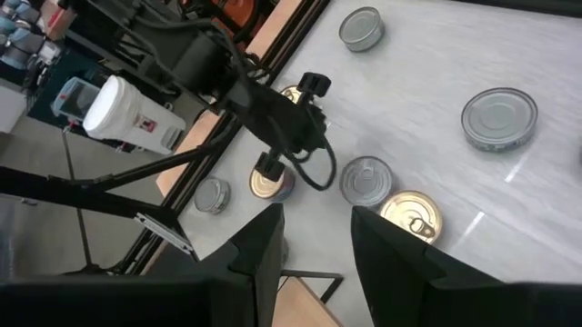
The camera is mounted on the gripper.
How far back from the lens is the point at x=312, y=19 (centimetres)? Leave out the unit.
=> 71.8
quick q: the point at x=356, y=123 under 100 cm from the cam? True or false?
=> True.
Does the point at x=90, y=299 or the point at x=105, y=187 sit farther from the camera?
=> point at x=105, y=187
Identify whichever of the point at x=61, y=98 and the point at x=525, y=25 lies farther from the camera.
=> point at x=61, y=98
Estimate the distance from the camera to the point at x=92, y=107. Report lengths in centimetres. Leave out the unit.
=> 225.0
